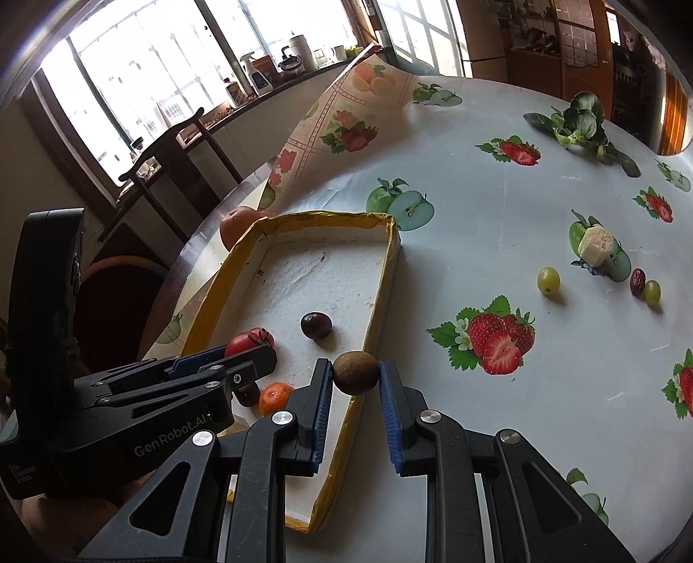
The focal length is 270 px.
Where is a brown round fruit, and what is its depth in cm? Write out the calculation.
Location: (354, 370)
Endpoints: (356, 351), (356, 395)
Apparent span = 395 - 351 = 44 px
Actual span ≈ 2.0 cm
Depth = focal length · actual span / apparent span = 270 · 2.0 / 44 = 12.3 cm
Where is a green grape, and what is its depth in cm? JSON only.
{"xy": [547, 280], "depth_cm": 19.1}
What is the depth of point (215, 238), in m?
0.504
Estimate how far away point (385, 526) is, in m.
0.140
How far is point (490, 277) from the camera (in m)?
0.231
